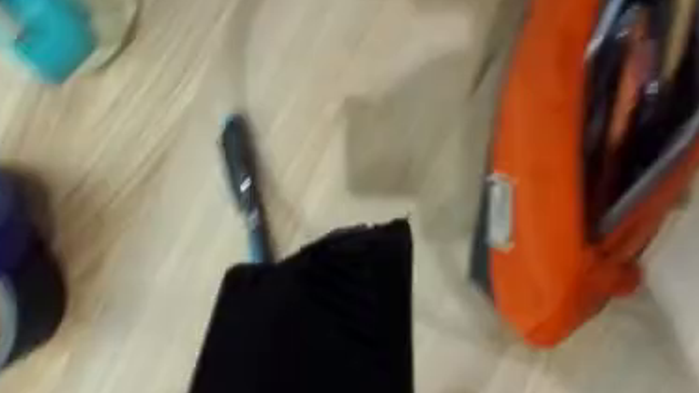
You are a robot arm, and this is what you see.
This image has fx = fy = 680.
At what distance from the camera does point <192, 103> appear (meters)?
About 0.398 meters.
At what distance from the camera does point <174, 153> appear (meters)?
About 0.405 meters.
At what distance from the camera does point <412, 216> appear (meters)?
About 0.389 meters.
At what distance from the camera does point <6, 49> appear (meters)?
About 0.311 meters.
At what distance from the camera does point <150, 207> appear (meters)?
About 0.413 meters.
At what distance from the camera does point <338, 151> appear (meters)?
About 0.390 meters.
